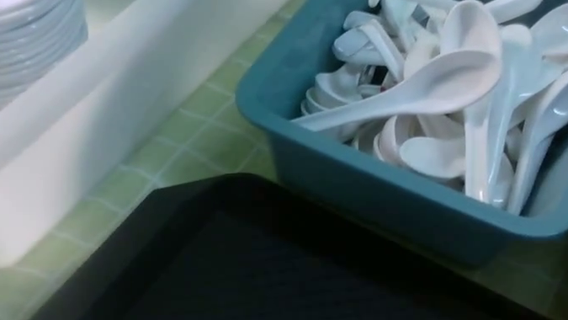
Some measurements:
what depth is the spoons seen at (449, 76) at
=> 538mm
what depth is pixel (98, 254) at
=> 496mm
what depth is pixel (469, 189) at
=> 513mm
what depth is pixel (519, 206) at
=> 528mm
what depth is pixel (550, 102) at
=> 551mm
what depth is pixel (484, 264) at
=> 532mm
